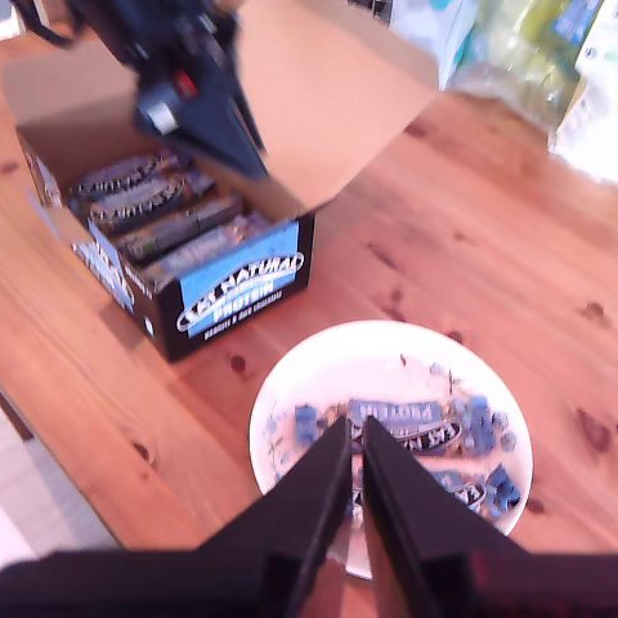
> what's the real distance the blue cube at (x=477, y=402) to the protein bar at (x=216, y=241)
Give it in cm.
Around 25.1 centimetres.
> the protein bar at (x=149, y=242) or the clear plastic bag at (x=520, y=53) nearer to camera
The protein bar.
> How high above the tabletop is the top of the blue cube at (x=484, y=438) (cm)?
Around 3.2 centimetres.
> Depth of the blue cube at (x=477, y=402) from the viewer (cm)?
Around 43.4 centimetres.
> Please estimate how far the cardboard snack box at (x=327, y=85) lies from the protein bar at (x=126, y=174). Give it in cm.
Around 21.6 centimetres.
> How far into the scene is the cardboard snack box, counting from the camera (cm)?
Around 50.2 centimetres.
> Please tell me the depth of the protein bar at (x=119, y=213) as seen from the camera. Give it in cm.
Around 53.4 centimetres.
